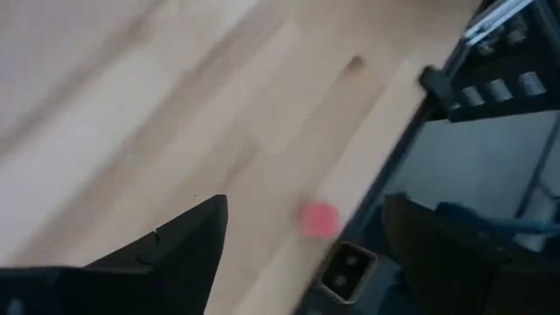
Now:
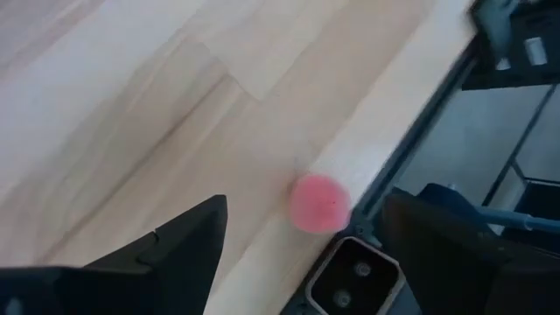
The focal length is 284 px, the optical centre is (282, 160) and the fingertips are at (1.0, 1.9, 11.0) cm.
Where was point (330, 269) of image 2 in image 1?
[332, 263]
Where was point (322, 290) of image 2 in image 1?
[328, 277]
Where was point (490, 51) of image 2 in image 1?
[439, 103]
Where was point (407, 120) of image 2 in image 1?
[383, 152]
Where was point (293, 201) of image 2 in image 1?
[303, 219]
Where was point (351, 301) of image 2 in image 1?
[346, 282]
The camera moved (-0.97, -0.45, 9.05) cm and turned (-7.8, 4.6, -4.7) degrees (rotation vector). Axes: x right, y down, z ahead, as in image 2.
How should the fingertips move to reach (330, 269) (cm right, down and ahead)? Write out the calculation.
In image 1: (332, 263)
Lens distortion: small
Corrected for the turn = (332, 263) rotated by (7.8, -4.6, 4.7) degrees = (301, 223)
Parallax in y = 223 - 269 = -46 px
Pixels from centre = 223 - 160 = 63 px
Depth = (focal length × move down - pixels from centre × move ahead) / parallax = (284 × (-0.45) - 63 × 9.05) / (-46) = (-127.8 - 570.15) / (-46) = -697.95 / (-46) = 15.2 cm
Right of the camera = (x - centre x) × depth / focal length = (330 - 282) × 15.2 / 284 = 2.6 cm
Down from the camera = (y - centre y) × depth / focal length = (269 - 160) × 15.2 / 284 = 5.8 cm
Offset = (right, down, depth) - fingertips = (2.6, 5.8, 15.2) - (1.0, 1.9, 11.0) = (1.6, 3.9, 4.2) cm
Between the fingers? no
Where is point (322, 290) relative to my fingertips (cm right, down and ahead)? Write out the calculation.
In image 1: (328, 277)
Lens distortion: small
Corrected for the turn = (328, 277) rotated by (7.8, -4.6, 4.7) degrees = (296, 235)
Parallax in y = 235 - 290 = -55 px
Pixels from centre = 235 - 160 = 75 px
Depth = (focal length × move down - pixels from centre × move ahead) / parallax = (284 × (-0.45) - 75 × 9.05) / (-55) = (-127.8 - 678.75) / (-55) = -806.55 / (-55) = 14.7 cm
Right of the camera = (x - centre x) × depth / focal length = (322 - 282) × 14.7 / 284 = 2.1 cm
Down from the camera = (y - centre y) × depth / focal length = (290 - 160) × 14.7 / 284 = 6.7 cm
Offset = (right, down, depth) - fingertips = (2.1, 6.7, 14.7) - (1.0, 1.9, 11.0) = (1.1, 4.8, 3.7) cm
Between the fingers? no
